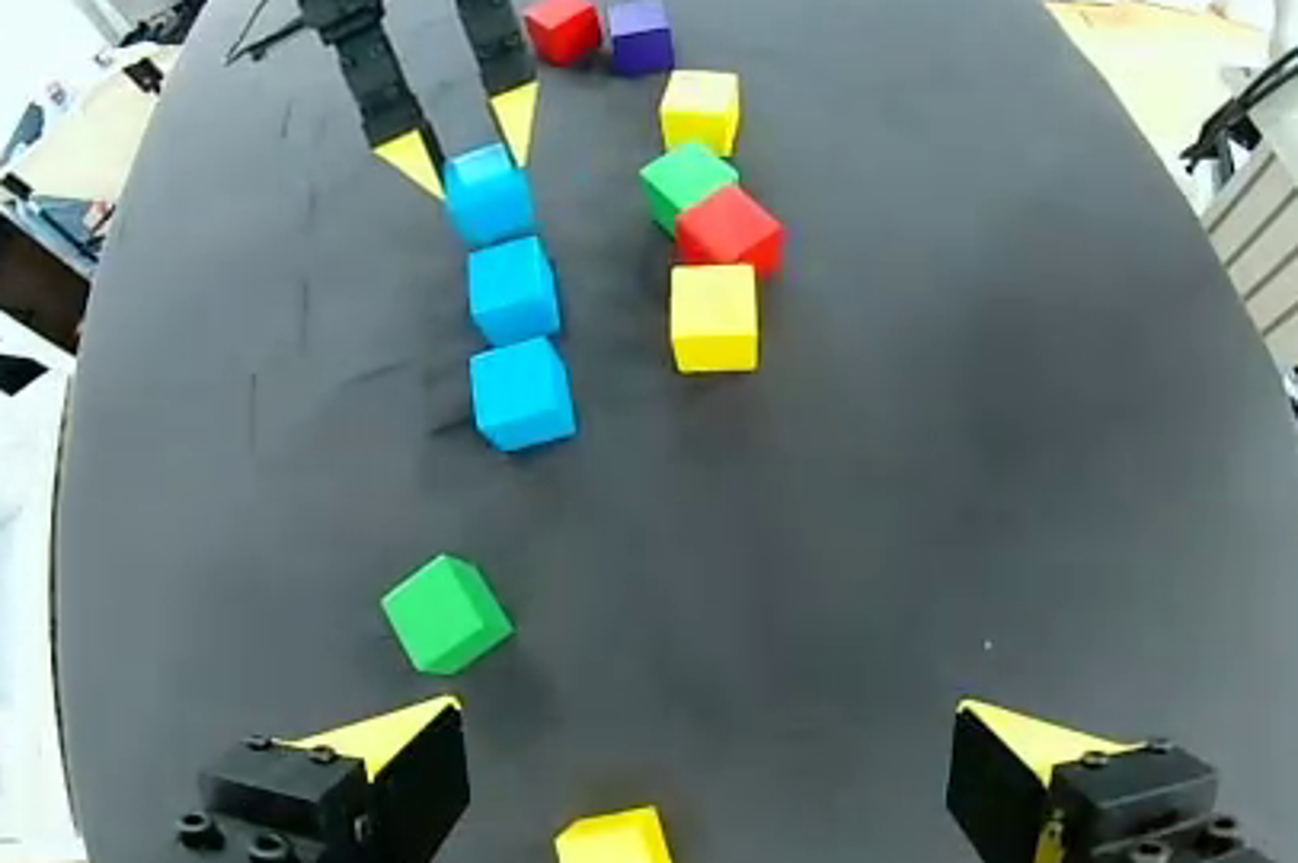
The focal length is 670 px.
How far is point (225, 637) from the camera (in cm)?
24.2
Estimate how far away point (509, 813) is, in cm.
21.7
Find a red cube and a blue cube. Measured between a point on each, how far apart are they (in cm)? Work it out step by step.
Red cube: pixel (727, 228), depth ≈ 24.7 cm
Blue cube: pixel (522, 378), depth ≈ 23.5 cm
Gap across the image ≈ 9.5 cm
Depth gap = 24.7 - 23.5 = 1.2 cm
Total distance = √(gap across the image² + depth gap²) = √(9.5² + 1.2²) = 9.6 cm
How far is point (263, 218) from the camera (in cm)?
31.3
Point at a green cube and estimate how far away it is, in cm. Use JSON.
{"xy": [692, 171], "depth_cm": 25.7}
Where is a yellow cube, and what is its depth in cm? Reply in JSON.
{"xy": [615, 858], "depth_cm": 18.4}
